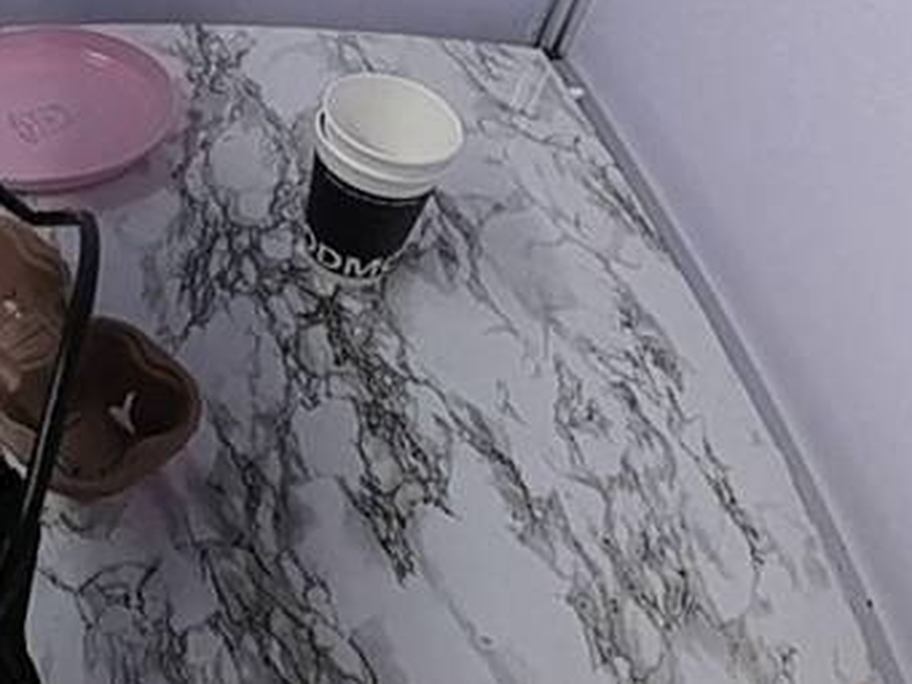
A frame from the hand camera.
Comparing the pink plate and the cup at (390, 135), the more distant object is the pink plate.
